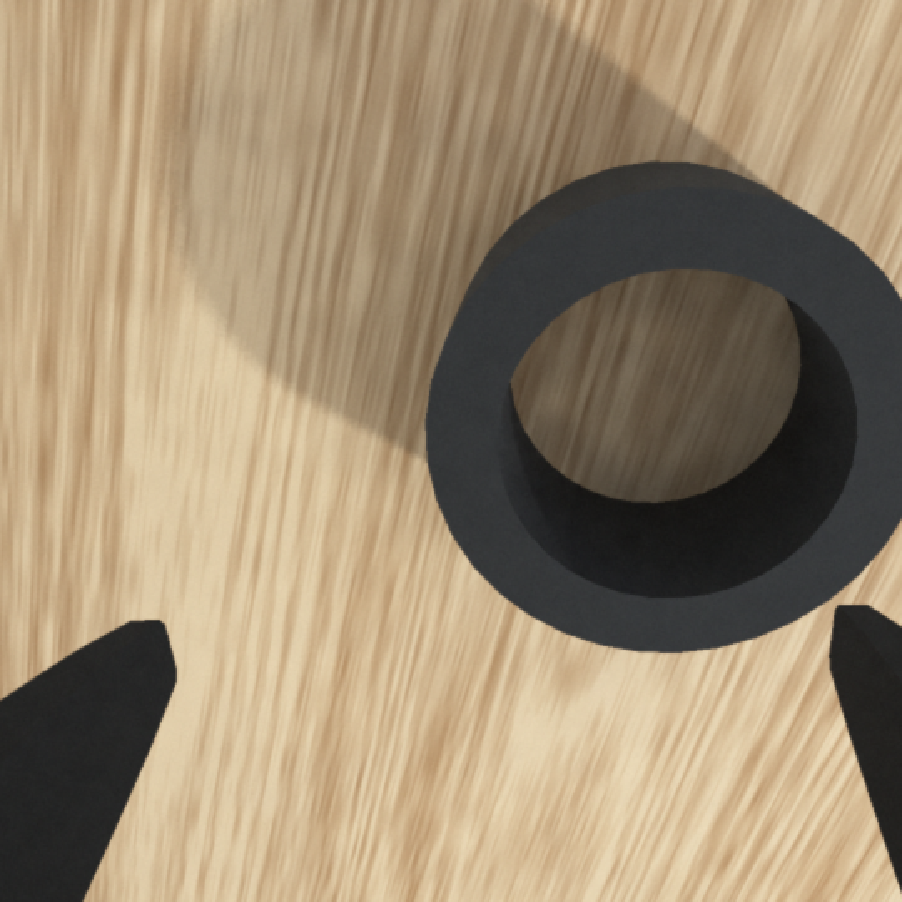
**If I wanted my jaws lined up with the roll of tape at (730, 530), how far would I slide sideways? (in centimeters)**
5.1cm right

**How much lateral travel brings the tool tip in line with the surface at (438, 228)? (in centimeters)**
2.2cm left

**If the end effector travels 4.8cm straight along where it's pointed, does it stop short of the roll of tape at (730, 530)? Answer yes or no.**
Yes

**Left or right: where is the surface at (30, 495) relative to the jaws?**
Left

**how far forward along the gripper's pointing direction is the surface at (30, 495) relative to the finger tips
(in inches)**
4.8in

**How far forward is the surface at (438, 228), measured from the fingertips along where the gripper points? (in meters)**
0.123m

